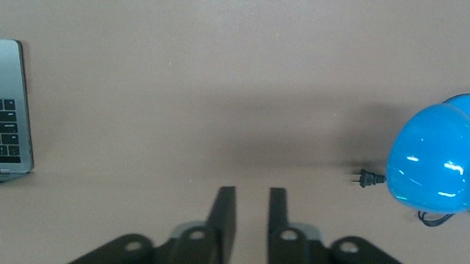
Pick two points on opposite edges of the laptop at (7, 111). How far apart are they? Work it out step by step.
True size ≈ 22.6 cm
Endpoints: (7, 40), (7, 180)
Apparent size = 180 − 40 = 140 px
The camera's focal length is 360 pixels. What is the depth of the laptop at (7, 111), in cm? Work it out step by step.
Depth = focal length × true size ÷ apparent size = 360 × 22.6 ÷ 140 = 58.1 cm
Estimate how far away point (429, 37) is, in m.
0.540
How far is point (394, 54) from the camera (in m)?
0.544
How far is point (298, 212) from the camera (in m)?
0.581
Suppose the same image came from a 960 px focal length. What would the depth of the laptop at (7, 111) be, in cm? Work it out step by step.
Depth = focal length × true size ÷ apparent size = 960 × 22.6 ÷ 140 = 155.0 cm
